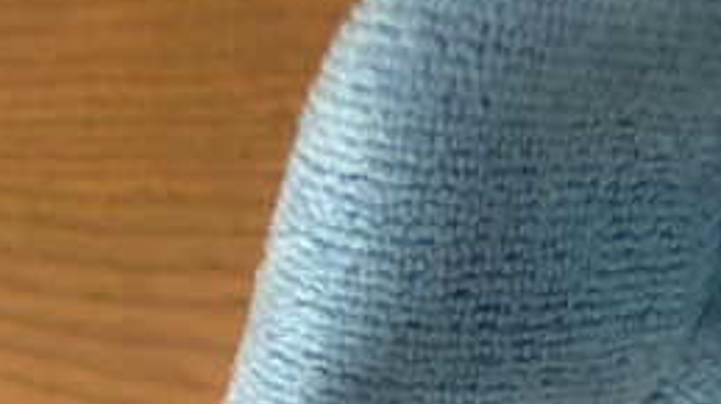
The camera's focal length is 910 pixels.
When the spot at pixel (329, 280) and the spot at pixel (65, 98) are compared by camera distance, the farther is the spot at pixel (65, 98).
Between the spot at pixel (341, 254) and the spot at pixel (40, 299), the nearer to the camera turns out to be the spot at pixel (341, 254).
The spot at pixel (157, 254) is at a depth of six inches.
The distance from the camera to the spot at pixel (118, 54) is six inches.
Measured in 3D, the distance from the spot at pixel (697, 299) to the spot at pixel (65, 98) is four inches.
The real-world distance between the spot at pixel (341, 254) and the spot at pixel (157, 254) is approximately three inches.
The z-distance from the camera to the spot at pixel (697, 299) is four inches.
